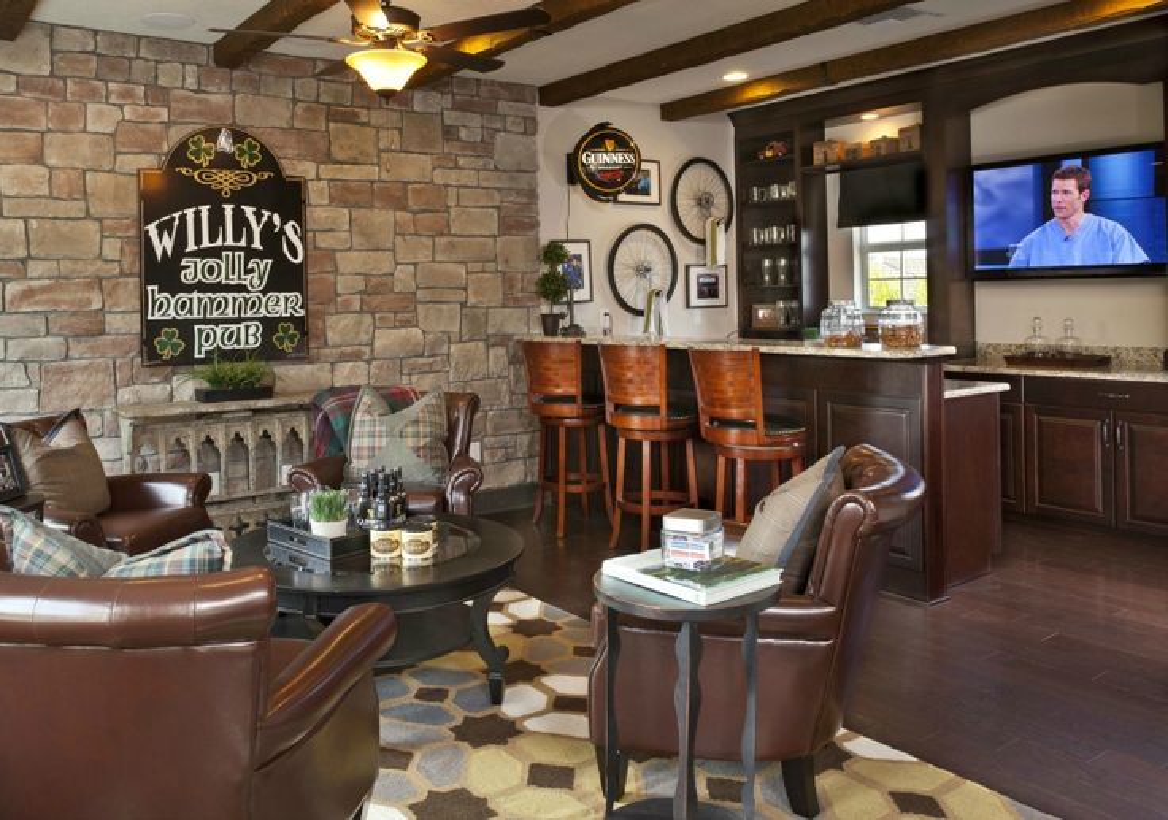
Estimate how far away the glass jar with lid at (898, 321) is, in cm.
472.7
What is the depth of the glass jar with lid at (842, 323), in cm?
505.9
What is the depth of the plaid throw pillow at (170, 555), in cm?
207.2
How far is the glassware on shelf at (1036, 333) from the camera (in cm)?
667.2
